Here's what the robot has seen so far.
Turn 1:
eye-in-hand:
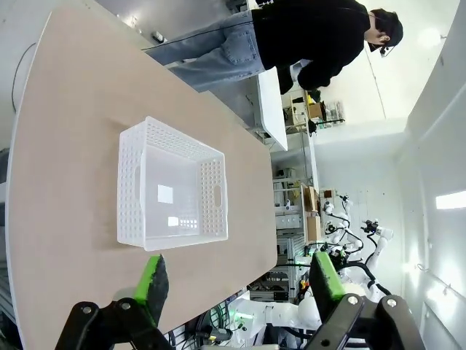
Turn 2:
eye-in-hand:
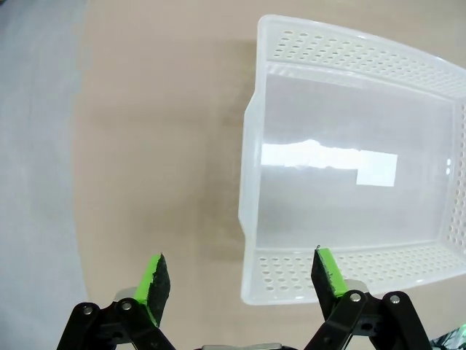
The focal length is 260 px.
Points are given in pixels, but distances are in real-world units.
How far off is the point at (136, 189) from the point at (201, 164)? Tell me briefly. Estimated: 70 mm.
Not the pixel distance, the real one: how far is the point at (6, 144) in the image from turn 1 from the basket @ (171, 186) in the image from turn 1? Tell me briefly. Close to 839 mm.
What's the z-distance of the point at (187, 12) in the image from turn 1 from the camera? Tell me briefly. The depth is 2143 mm.
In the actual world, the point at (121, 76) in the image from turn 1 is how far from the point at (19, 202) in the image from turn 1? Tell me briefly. My estimate is 302 mm.
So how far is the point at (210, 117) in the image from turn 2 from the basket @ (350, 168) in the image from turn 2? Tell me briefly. About 149 mm apart.
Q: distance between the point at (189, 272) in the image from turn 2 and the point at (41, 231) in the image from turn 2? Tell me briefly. About 676 mm apart.
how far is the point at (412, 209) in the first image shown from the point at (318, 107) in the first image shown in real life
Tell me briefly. That's roughly 2578 mm.
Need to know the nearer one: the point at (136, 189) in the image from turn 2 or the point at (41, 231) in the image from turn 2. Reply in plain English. Looks like the point at (136, 189) in the image from turn 2.
